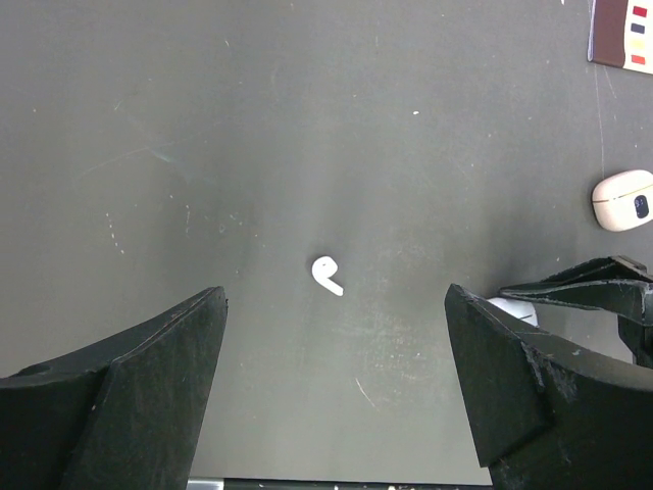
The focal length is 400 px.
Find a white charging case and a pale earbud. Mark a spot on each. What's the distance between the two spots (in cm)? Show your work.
White charging case: pixel (622, 199), depth: about 31.1 cm
Pale earbud: pixel (324, 265), depth: about 28.4 cm
Difference across the image: about 24.0 cm
Depth difference = 31.1 - 28.4 = 2.7 cm
Total distance = sqrt(difference across the image^2 + depth difference^2) = sqrt(24.0^2 + 2.7^2) = 24.2 cm
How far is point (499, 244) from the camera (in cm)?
31.8
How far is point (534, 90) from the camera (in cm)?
31.9
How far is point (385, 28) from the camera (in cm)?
29.4
